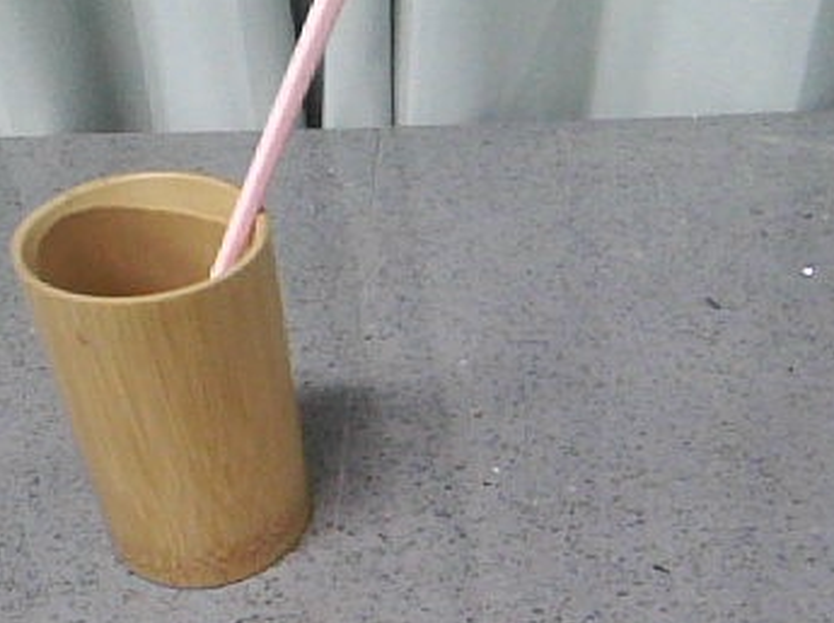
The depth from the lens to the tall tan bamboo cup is 0.365 m.
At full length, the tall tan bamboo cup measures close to 0.147 m.
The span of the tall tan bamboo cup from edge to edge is 0.074 m.
